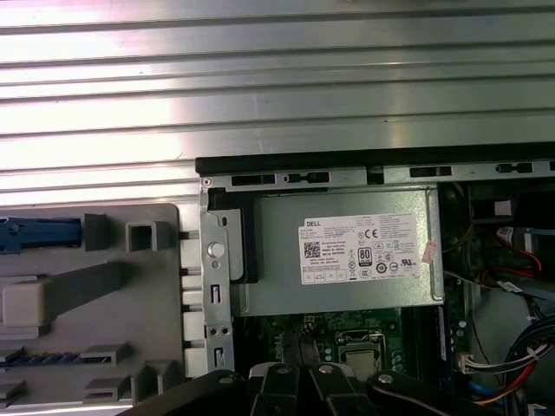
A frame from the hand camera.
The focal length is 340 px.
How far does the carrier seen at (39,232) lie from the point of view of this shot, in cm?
That's 27.3 cm.
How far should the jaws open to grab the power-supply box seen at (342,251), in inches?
I'd put it at 3.0 in.
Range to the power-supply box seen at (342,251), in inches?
Maybe 8.7 in.
